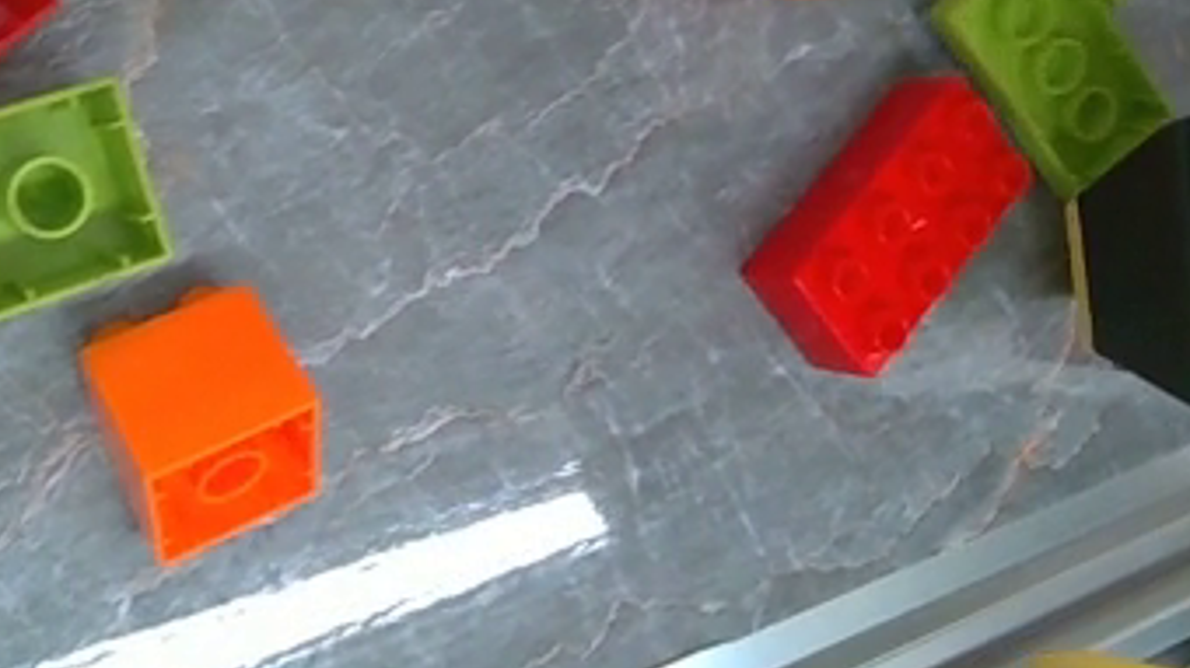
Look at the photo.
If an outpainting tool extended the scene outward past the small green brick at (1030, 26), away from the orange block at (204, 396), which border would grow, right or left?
right

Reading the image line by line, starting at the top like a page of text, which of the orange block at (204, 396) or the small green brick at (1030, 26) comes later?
the orange block

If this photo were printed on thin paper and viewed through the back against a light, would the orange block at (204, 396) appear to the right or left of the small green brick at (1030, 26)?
right

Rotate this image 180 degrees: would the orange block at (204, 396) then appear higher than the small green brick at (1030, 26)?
yes

